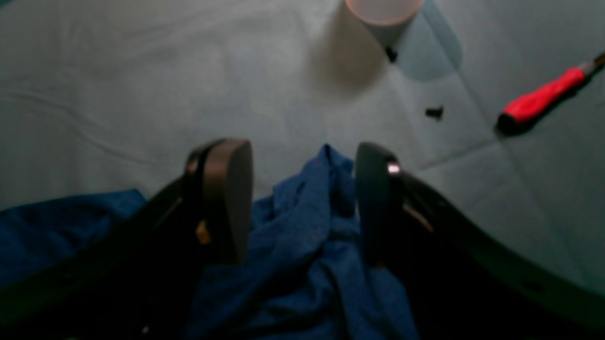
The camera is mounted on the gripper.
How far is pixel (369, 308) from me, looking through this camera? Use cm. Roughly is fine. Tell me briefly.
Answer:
In camera coordinates, pixel (369, 308) has a depth of 20 centimeters.
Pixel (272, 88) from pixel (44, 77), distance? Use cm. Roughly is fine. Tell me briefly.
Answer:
The segment joining pixel (272, 88) and pixel (44, 77) has a length of 26 centimeters.
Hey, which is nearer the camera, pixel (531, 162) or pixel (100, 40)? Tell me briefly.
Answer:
Looking at pixel (531, 162) and pixel (100, 40), the camera sits closer to pixel (531, 162).
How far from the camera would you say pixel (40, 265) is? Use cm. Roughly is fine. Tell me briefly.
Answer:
The estimated depth of pixel (40, 265) from the camera is 23 centimeters.
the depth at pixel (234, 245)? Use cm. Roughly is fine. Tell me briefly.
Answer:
In camera coordinates, pixel (234, 245) has a depth of 9 centimeters.
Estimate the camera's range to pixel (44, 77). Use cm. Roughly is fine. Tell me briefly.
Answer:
Along the camera's viewing axis, pixel (44, 77) is 32 centimeters out.
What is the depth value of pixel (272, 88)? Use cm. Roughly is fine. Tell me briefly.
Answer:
Pixel (272, 88) sits 29 centimeters from the camera.
